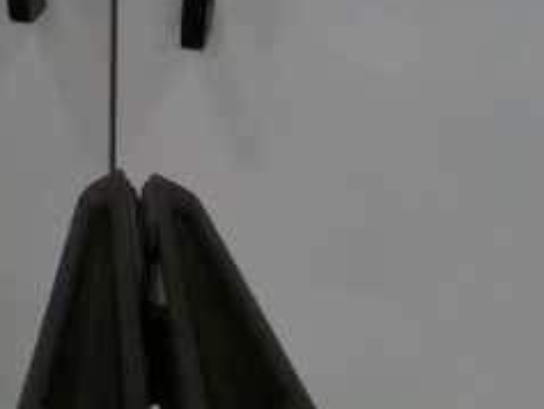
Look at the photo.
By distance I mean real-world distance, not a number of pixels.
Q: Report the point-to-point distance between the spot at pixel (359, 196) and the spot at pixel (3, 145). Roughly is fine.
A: 0.19 m
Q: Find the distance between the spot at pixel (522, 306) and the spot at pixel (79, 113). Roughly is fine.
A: 0.25 m
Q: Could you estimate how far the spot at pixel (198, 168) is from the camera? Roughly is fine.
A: 0.40 m
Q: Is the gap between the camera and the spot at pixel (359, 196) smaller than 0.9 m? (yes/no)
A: yes
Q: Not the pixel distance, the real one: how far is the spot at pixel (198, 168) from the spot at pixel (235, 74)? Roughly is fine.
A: 0.06 m
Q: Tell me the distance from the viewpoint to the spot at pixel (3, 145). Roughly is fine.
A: 0.40 m
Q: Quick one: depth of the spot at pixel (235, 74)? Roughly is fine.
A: 0.36 m
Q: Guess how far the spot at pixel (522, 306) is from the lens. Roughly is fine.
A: 0.44 m
